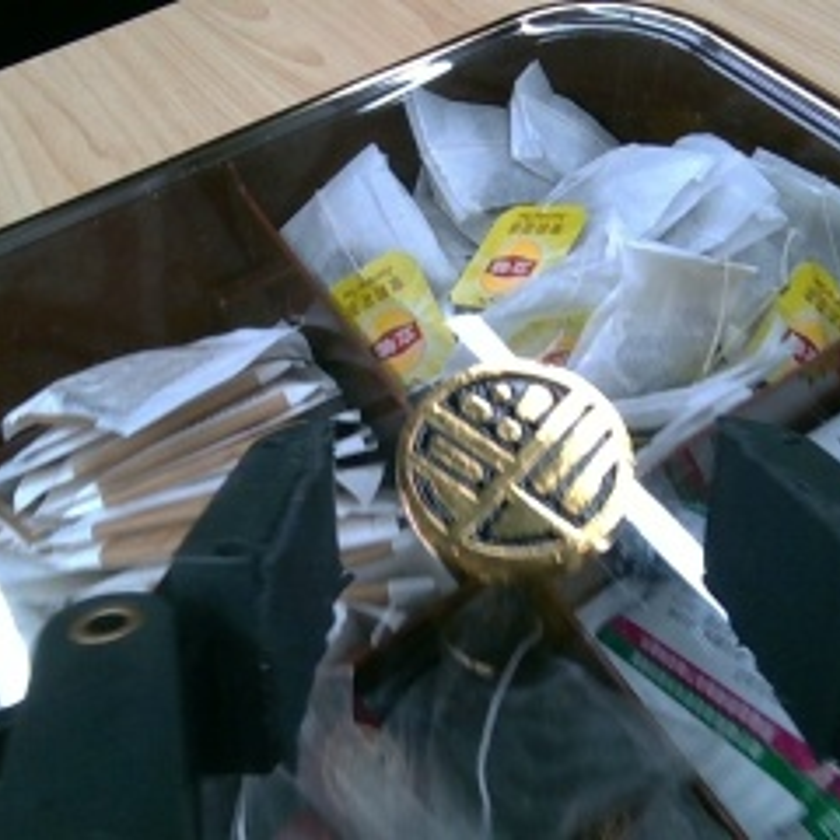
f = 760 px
- Tap the white sachet at (358,222) on its side farthest from the white packet at (645,344). Does it scoot right or left as the camera sees it?
- Right.
- If the white packet at (645,344) were shoved straight toward the white sachet at (358,222), which way would it slide in the camera's view, left or right?
- Left.
